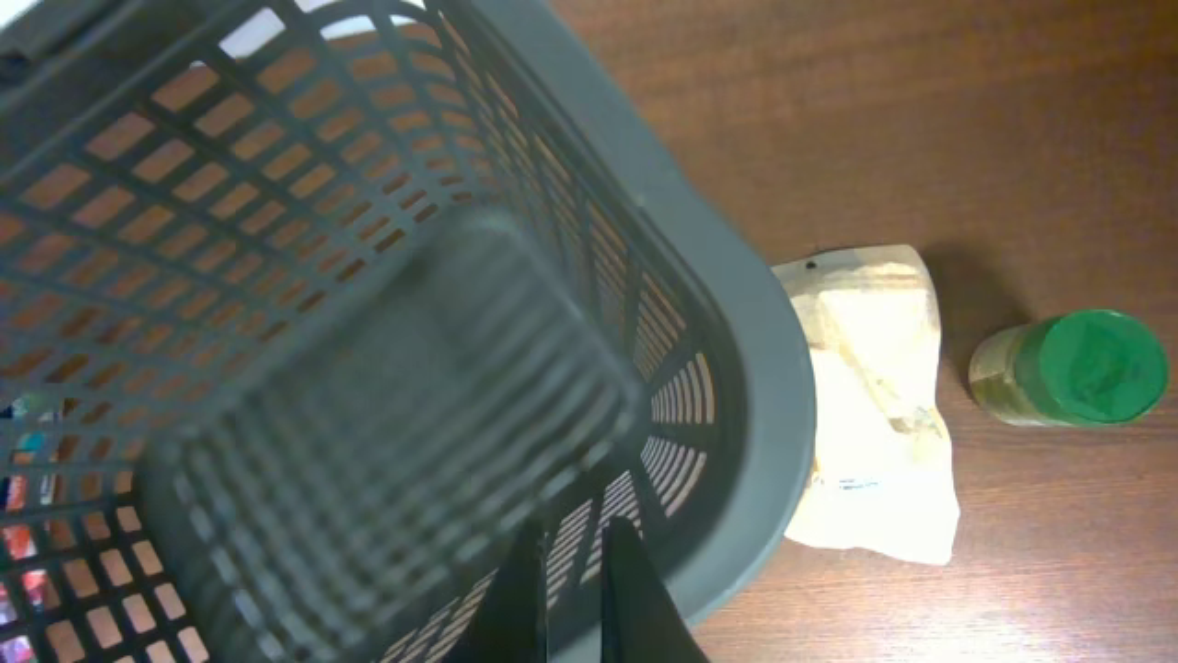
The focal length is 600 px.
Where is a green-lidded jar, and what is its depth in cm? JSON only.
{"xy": [1074, 369], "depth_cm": 33.5}
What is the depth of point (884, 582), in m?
0.405
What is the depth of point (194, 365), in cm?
42.4
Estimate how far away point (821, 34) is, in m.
0.474
